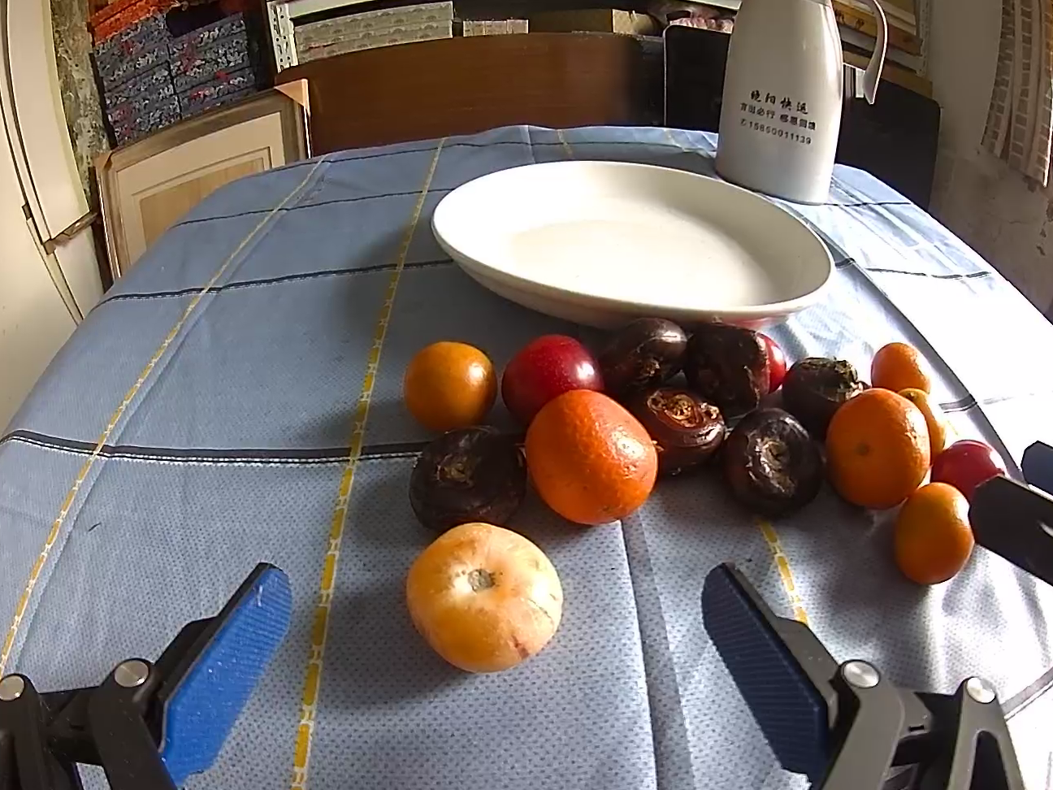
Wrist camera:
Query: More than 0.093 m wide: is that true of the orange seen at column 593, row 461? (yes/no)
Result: no
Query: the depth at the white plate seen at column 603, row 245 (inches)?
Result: 12.3 in
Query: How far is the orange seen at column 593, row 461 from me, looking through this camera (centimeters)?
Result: 14.8 cm
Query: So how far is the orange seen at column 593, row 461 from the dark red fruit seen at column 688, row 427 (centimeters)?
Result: 5.3 cm
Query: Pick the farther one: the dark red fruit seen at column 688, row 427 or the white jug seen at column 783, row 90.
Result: the white jug
